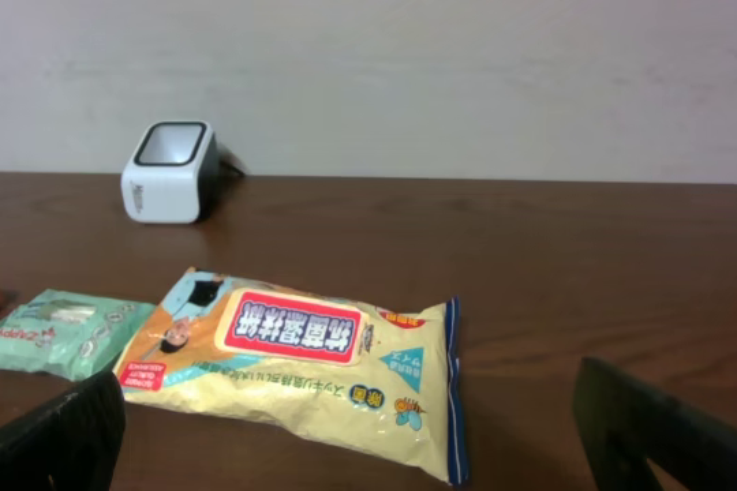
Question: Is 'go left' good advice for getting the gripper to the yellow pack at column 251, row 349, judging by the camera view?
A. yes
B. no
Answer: A

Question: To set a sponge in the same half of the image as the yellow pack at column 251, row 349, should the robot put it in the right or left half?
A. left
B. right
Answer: A

